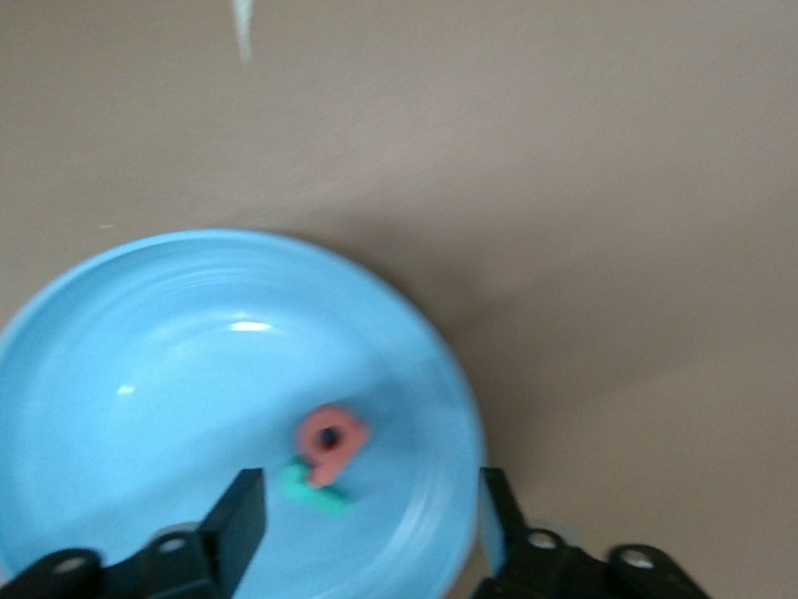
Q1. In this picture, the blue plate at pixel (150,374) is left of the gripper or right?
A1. Left

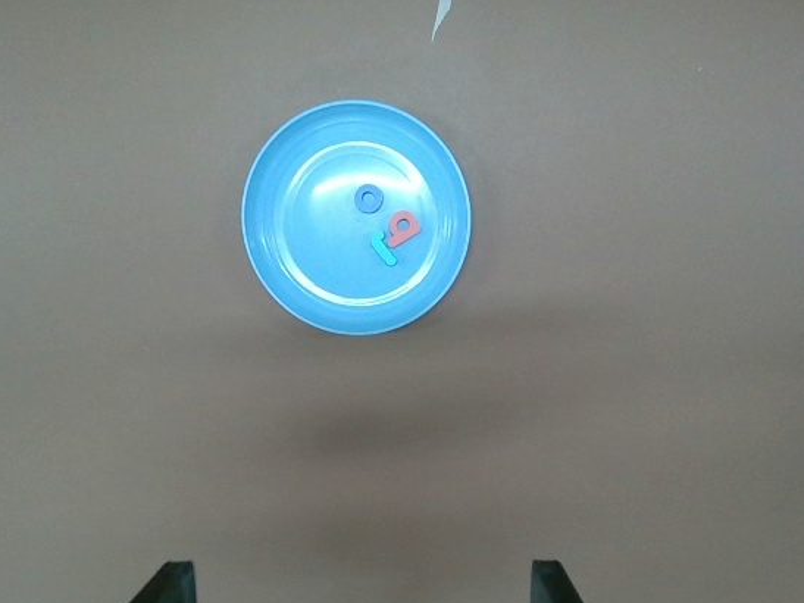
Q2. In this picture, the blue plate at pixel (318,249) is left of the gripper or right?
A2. Left

